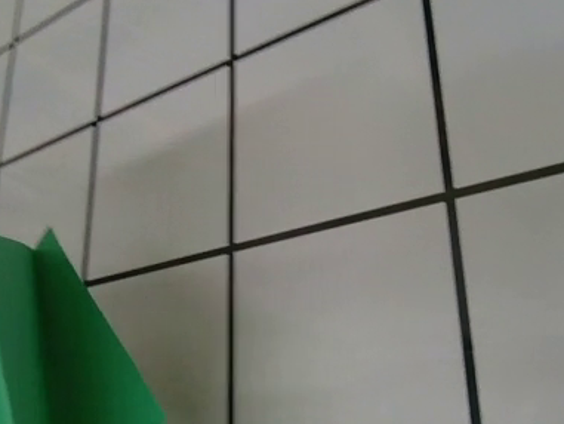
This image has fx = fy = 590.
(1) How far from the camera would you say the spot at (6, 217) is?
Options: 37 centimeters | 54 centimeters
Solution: 37 centimeters
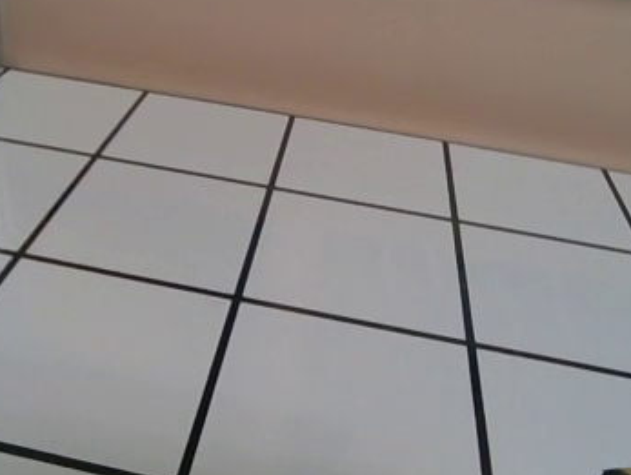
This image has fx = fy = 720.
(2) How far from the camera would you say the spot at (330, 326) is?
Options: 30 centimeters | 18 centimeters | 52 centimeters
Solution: 30 centimeters
